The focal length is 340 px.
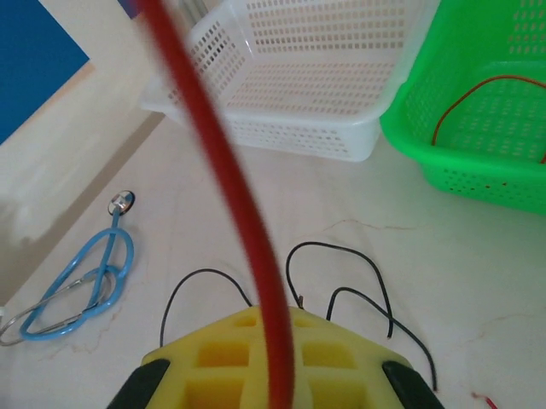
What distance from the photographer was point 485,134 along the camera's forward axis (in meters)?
0.351

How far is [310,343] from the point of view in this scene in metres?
0.071

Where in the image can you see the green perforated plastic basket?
(461, 170)

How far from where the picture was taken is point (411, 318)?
0.285 metres

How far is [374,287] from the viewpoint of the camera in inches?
12.21

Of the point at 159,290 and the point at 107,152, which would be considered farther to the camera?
the point at 107,152

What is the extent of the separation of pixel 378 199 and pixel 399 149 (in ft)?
0.310

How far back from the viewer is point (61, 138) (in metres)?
0.552

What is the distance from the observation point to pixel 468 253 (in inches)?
11.68

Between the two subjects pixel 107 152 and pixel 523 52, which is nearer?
pixel 523 52

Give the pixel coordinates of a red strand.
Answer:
[217,145]

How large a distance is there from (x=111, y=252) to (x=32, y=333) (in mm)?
132

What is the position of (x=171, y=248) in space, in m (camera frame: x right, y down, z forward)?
(-0.128, 0.056, 0.429)

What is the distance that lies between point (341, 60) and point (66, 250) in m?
0.505

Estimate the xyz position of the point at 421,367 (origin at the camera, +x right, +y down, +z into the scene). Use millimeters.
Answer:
(119, 129, 263)

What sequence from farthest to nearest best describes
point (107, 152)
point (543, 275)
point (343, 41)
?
point (107, 152) → point (343, 41) → point (543, 275)

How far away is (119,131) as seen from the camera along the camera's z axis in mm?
628

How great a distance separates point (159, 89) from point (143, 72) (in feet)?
0.666

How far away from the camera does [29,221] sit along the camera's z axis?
0.546 m
